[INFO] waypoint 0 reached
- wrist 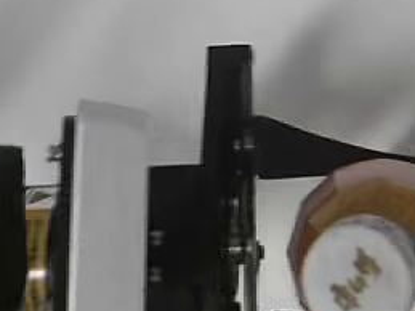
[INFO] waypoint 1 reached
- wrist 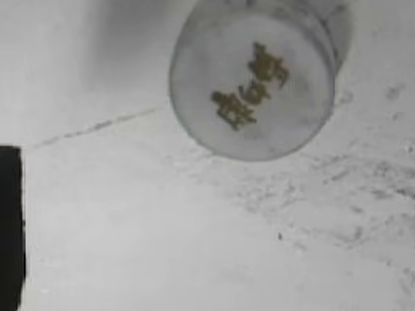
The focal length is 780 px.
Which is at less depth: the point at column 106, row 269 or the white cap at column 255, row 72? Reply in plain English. The white cap at column 255, row 72, by the look of it.
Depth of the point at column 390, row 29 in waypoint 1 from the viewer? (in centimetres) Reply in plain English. Estimated at 14.4 cm.
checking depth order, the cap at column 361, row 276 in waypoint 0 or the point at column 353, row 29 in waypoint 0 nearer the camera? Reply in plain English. The closer one is the cap at column 361, row 276 in waypoint 0.
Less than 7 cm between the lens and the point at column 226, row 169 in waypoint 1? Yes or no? No
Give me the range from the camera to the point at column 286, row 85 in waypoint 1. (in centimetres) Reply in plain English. The camera is 13.8 cm from the point at column 286, row 85 in waypoint 1.
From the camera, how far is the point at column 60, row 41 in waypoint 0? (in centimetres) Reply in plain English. The camera is 49.5 cm from the point at column 60, row 41 in waypoint 0.
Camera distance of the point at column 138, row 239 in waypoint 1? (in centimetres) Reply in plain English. Approximately 17.5 cm.
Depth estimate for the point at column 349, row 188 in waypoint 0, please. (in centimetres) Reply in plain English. Looks like 25.3 cm.
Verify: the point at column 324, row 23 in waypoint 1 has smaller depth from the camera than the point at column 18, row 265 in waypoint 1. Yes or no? No
